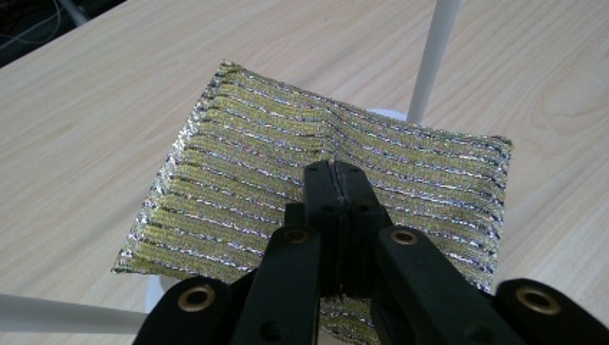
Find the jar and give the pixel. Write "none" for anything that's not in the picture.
none
For pixel 259,230 and pixel 308,252, whose distance to the camera is larger?
pixel 259,230
Where in the image can you see the gold-striped scouring cloth? Write "none" for anything that's not in the picture.
287,173
Estimate how far from the lens pixel 95,186 is. Measure in centimetres. Digits only.
20.5
